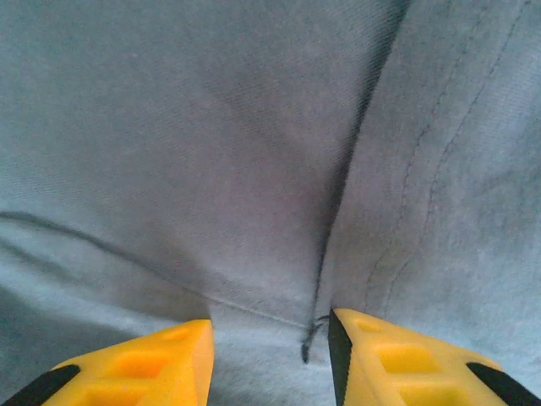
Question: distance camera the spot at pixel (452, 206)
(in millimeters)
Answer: About 91 millimeters from the camera.

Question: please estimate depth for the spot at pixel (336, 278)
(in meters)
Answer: I'd estimate 0.101 meters.

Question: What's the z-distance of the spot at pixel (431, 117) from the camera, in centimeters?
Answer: Approximately 7.9 centimeters.

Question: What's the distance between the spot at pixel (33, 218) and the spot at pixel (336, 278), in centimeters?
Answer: approx 8.5 centimeters

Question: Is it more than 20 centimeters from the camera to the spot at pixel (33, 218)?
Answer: no

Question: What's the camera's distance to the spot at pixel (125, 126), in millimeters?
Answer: Maybe 76 millimeters.

